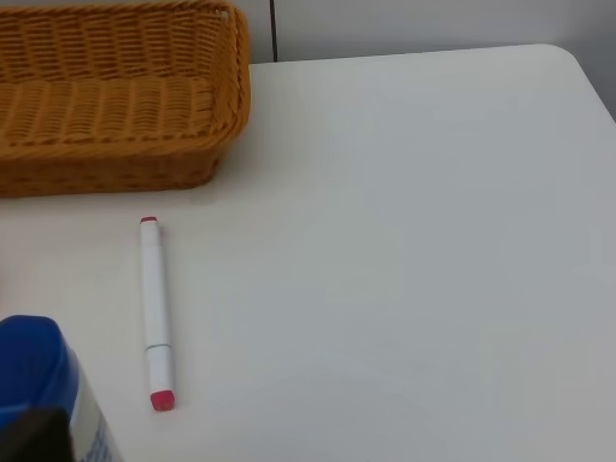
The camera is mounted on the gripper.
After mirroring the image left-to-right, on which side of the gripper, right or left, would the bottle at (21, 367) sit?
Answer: Right.
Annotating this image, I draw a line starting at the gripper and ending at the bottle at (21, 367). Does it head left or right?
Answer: Left.
